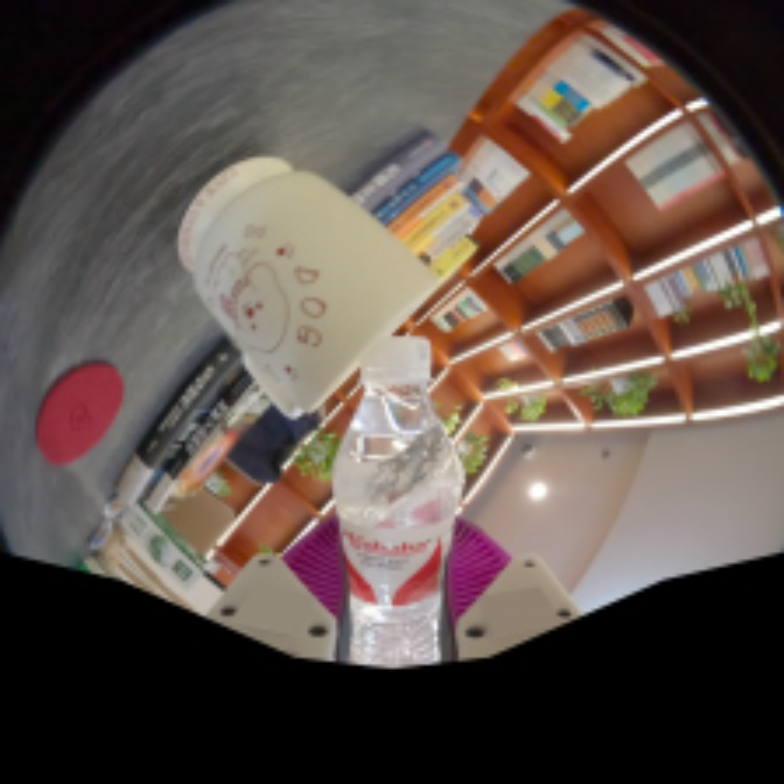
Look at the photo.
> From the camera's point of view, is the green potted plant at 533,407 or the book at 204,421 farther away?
green potted plant
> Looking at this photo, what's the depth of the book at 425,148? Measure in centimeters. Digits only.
19.8
